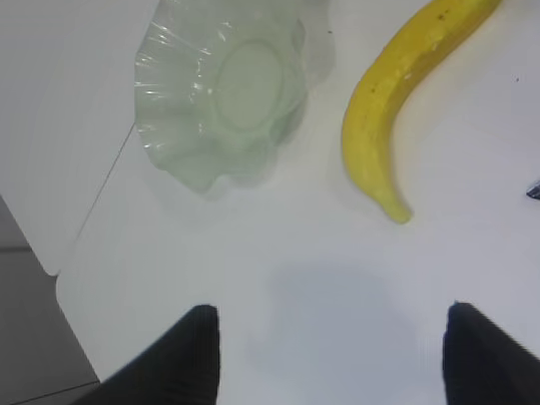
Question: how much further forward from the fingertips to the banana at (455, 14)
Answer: 276 millimetres.

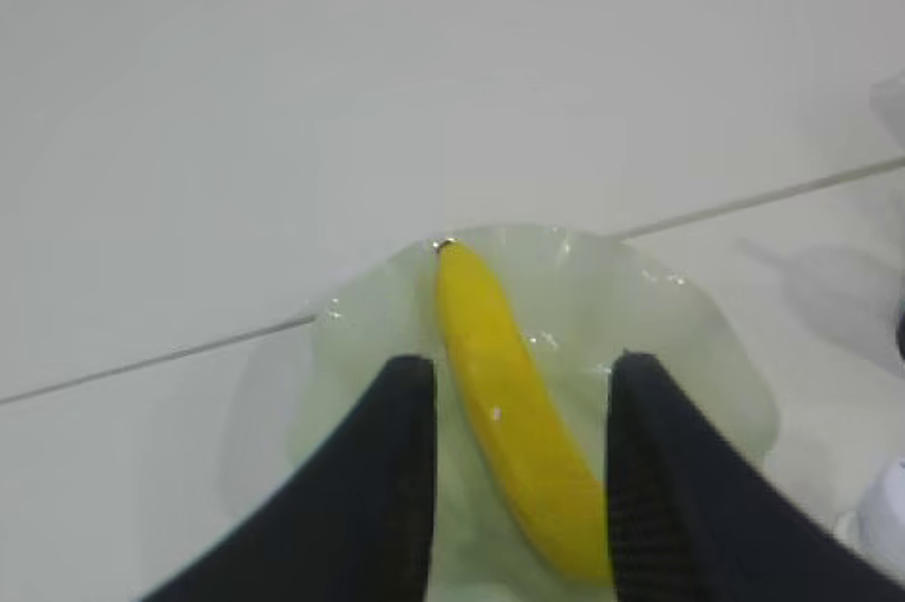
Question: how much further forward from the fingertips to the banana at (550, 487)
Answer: 227 millimetres.

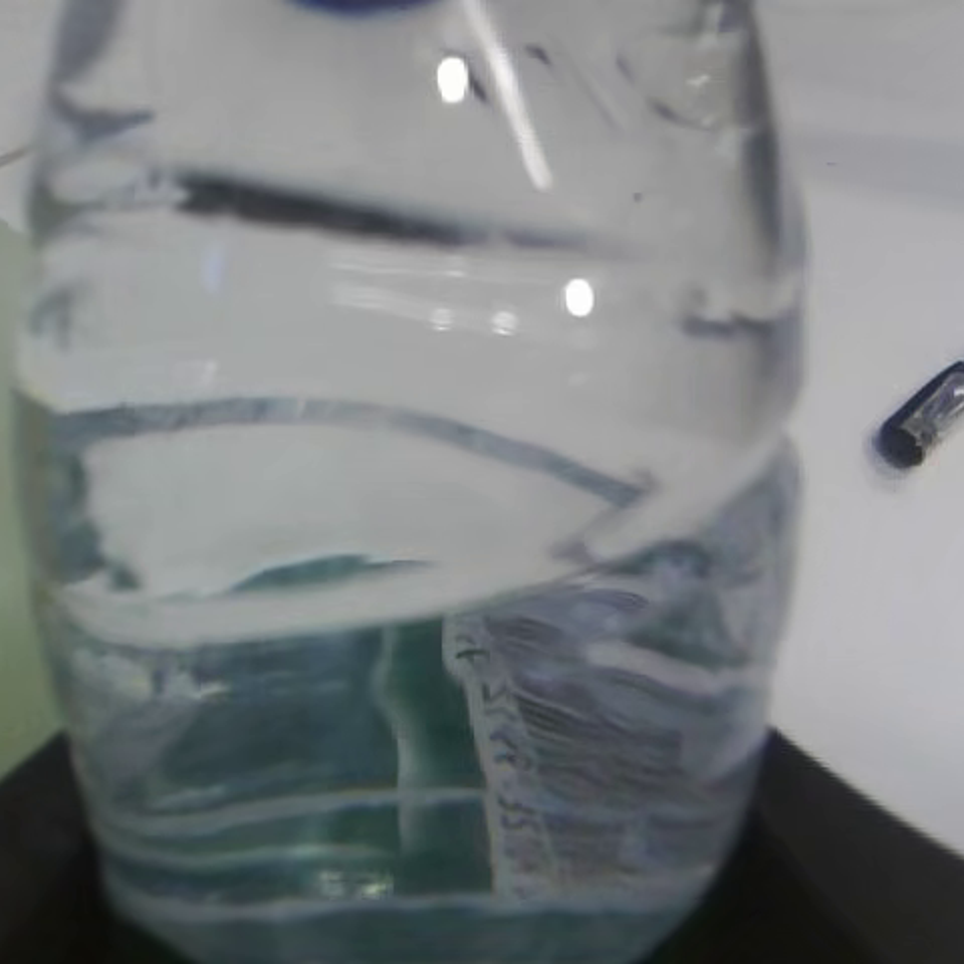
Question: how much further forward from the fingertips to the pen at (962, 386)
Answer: 142 millimetres.

